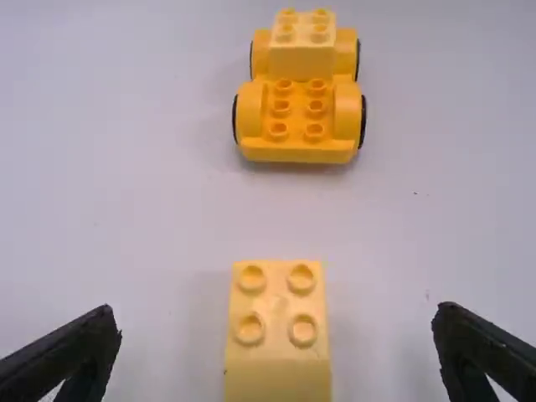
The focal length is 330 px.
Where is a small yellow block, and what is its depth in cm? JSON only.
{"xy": [276, 368], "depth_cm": 9.4}
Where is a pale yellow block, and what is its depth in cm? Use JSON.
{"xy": [301, 50], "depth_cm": 15.7}
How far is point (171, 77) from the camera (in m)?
0.214
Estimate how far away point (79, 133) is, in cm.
18.9
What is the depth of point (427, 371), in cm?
11.1
